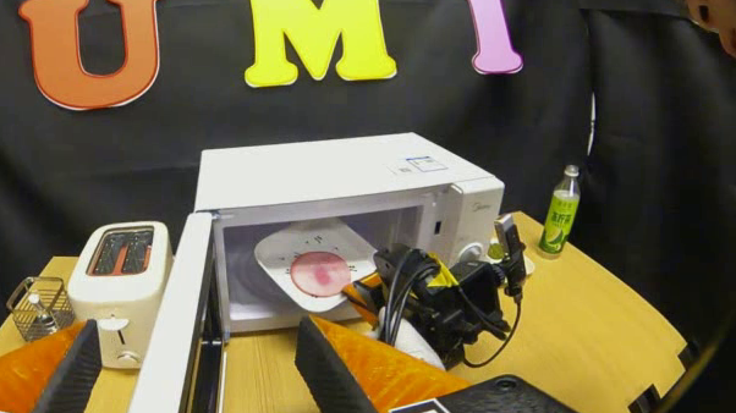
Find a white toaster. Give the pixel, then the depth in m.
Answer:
(120, 271), 0.391 m

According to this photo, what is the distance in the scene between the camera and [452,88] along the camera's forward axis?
896 millimetres

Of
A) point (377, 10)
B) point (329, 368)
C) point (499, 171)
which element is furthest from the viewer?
point (499, 171)

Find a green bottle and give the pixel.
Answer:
(561, 209)

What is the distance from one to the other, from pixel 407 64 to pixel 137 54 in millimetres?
590

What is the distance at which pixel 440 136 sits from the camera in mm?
926

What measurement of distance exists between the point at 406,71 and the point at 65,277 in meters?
0.883

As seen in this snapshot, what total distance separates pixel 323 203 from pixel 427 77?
1.883ft

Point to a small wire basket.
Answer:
[36, 310]

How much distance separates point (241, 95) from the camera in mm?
719

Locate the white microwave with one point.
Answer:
(344, 174)

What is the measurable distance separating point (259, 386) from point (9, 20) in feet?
2.847

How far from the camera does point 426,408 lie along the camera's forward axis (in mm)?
91

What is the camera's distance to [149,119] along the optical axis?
647mm

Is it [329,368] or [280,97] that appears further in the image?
[280,97]

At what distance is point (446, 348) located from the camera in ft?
1.192

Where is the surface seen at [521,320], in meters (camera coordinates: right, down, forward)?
(0.269, 0.208, 0.589)

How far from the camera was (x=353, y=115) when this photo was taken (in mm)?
839

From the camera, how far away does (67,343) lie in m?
0.101

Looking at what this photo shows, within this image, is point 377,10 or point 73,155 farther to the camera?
point 377,10

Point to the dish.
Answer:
(311, 260)

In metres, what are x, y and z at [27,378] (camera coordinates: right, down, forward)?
(-0.092, 0.066, 0.074)
